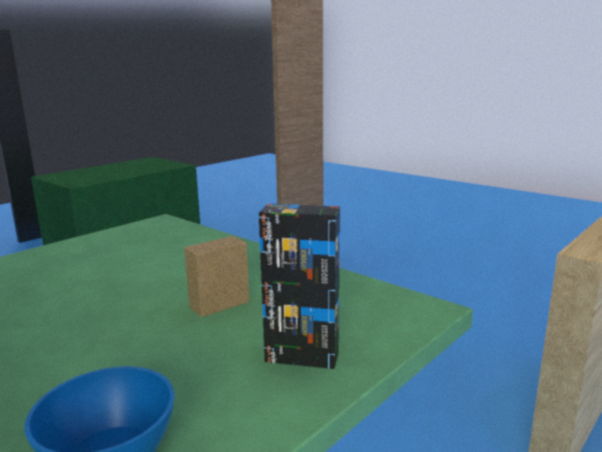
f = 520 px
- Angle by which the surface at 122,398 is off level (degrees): 65°
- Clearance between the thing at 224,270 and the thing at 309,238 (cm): 11.7 cm
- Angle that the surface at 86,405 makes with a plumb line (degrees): 25°
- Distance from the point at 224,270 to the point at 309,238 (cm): 20.0 cm
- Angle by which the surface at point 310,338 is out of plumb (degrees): 0°
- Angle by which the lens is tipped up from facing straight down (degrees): 72°
